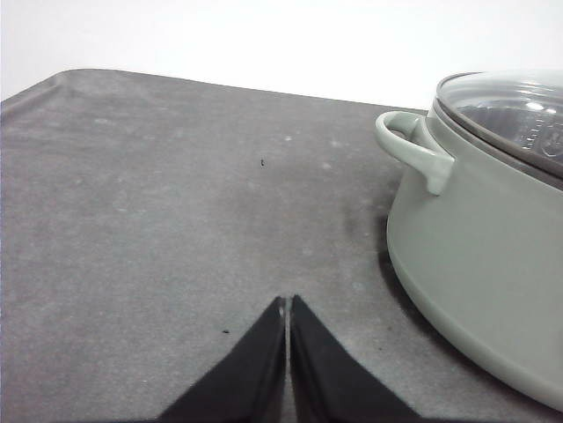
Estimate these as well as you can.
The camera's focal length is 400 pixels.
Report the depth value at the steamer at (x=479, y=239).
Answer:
21.5 centimeters
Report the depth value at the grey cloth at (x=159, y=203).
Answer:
37.7 centimeters
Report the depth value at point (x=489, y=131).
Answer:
21.1 centimeters
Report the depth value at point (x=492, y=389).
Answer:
24.8 centimeters
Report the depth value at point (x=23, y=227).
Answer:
32.2 centimeters
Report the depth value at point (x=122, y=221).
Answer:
34.6 centimeters
